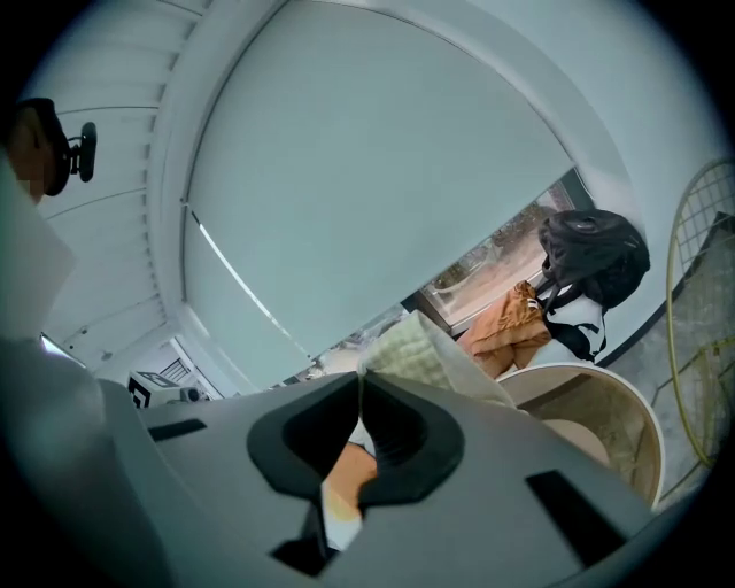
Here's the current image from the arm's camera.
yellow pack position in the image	yellow pack not visible
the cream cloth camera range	9.7 centimetres
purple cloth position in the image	purple cloth not found
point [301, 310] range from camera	102.5 centimetres
